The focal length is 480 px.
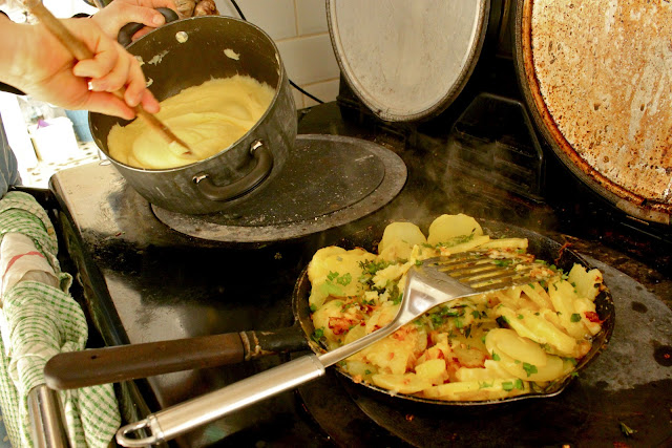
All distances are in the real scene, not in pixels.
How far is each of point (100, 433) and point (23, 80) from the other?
591 mm

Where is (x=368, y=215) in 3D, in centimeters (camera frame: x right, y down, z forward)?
(7, -2, 107)

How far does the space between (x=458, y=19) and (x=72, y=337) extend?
3.30 feet

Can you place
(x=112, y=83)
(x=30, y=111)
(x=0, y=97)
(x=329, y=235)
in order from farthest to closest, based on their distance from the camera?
(x=30, y=111), (x=0, y=97), (x=329, y=235), (x=112, y=83)

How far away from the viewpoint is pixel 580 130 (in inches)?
32.9

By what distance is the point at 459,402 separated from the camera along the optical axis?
1.78 ft

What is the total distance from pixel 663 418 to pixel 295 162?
3.25ft

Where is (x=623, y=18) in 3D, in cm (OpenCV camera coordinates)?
(45, -32, 75)

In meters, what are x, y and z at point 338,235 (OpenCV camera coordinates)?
(0.01, 0.02, 1.02)

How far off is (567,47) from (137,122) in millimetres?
942

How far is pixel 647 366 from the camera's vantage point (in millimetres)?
652

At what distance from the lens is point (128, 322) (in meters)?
0.81

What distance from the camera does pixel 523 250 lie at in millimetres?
752

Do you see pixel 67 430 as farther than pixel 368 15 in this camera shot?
No

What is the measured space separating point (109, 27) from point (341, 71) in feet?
2.01

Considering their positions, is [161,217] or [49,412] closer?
[49,412]

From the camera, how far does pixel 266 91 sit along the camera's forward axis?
118cm

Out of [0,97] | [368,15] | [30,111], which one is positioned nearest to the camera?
[368,15]

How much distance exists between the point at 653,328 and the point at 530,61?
48 cm

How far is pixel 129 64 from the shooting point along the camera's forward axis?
0.85 meters

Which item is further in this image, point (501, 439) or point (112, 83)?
point (112, 83)

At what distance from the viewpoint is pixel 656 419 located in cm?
58

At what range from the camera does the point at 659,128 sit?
2.49 ft
